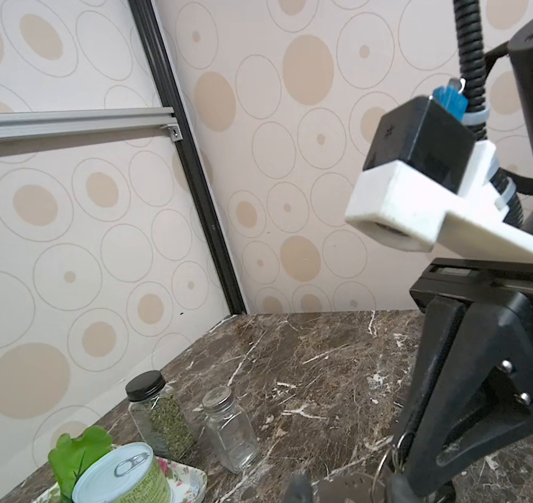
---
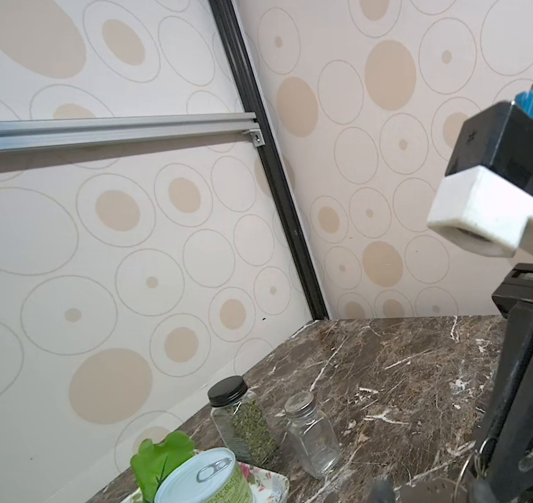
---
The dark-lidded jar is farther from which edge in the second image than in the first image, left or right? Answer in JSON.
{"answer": "left"}
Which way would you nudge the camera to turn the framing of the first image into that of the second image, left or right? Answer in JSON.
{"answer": "left"}
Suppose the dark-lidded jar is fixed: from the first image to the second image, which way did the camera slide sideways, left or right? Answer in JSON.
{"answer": "left"}
